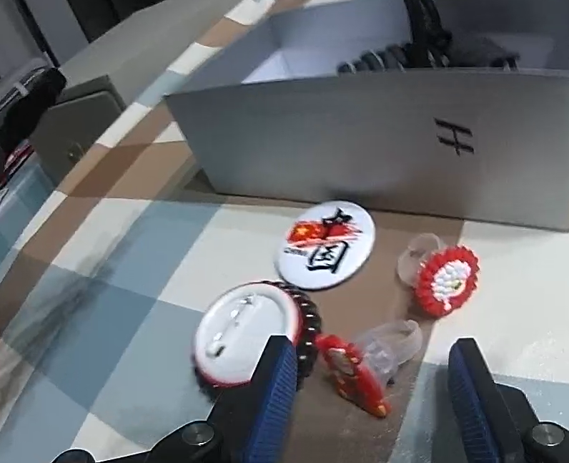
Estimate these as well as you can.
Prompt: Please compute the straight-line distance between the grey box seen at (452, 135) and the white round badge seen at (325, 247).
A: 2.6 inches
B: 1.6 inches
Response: A: 2.6 inches

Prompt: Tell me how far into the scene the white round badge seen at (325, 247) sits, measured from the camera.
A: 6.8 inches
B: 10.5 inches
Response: A: 6.8 inches

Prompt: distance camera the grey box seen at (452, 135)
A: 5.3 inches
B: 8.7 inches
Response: A: 5.3 inches

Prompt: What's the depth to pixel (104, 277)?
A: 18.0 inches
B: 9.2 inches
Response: B: 9.2 inches

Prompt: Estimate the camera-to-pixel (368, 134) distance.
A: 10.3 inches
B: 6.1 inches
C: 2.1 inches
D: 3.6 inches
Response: B: 6.1 inches

